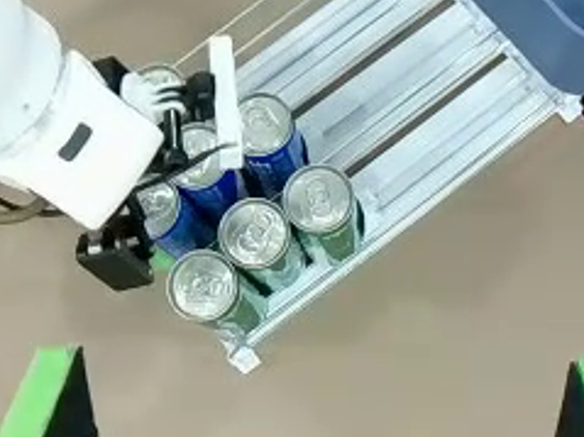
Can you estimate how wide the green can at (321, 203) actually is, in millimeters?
Maybe 47 mm.
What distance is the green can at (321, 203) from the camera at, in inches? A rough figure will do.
The depth is 25 in.
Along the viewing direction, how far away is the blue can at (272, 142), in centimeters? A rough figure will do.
Its depth is about 64 cm.
